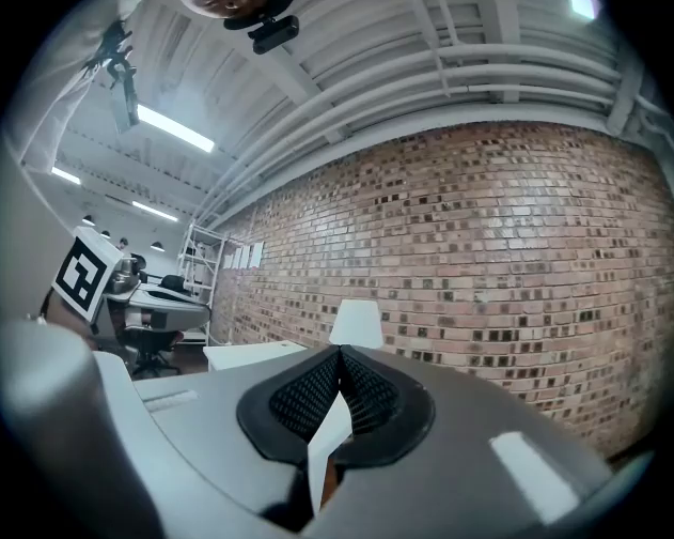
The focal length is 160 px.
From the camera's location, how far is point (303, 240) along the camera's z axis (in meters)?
1.299

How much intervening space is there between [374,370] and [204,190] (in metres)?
4.336

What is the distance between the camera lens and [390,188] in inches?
37.85

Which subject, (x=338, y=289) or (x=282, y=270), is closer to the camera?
(x=338, y=289)

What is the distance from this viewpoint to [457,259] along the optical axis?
675 millimetres

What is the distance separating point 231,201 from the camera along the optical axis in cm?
287.1

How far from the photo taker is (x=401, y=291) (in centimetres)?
80.2

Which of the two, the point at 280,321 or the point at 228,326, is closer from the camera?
the point at 280,321

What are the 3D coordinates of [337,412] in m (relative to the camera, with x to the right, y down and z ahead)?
(-0.002, 0.440, 0.404)

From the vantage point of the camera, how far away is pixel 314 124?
1.091m

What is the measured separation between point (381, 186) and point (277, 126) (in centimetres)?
113.6

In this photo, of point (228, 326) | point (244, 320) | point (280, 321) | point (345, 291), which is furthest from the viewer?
point (228, 326)

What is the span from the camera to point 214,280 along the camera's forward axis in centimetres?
227.7

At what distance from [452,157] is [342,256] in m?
0.972

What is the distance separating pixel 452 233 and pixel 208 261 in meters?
3.064

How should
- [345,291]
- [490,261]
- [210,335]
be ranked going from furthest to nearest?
1. [210,335]
2. [345,291]
3. [490,261]

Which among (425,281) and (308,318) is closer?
(425,281)

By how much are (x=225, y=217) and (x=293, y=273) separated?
8.745ft

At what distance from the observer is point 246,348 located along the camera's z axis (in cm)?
84.2

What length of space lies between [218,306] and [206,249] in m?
1.300

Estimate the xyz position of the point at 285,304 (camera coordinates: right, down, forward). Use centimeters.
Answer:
(-41.2, 27.9, 125.1)

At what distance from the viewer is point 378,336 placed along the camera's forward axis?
0.563m

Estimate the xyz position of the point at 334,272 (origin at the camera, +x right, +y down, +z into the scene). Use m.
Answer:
(-0.014, 0.017, 1.057)
